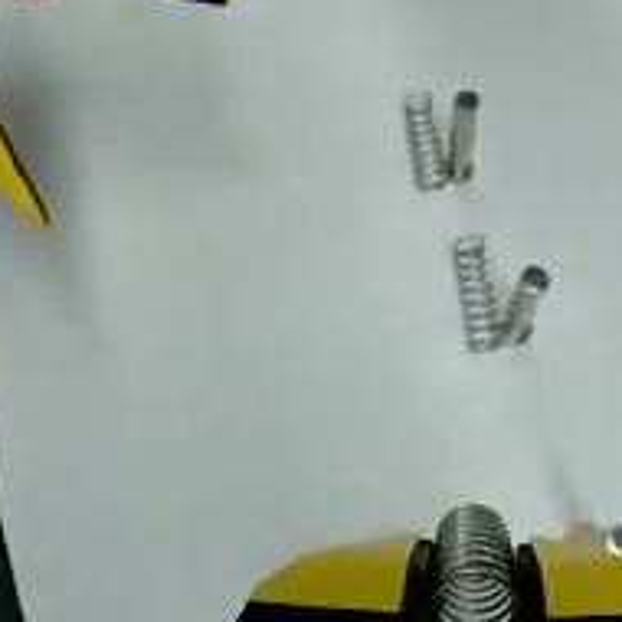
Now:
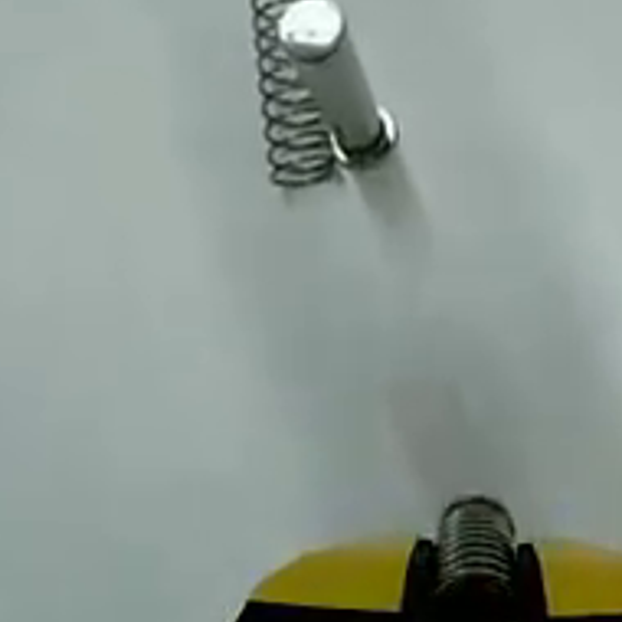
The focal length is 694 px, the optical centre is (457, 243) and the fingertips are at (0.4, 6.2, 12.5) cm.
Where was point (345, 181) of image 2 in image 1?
[497, 353]
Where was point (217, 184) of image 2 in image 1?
[385, 330]
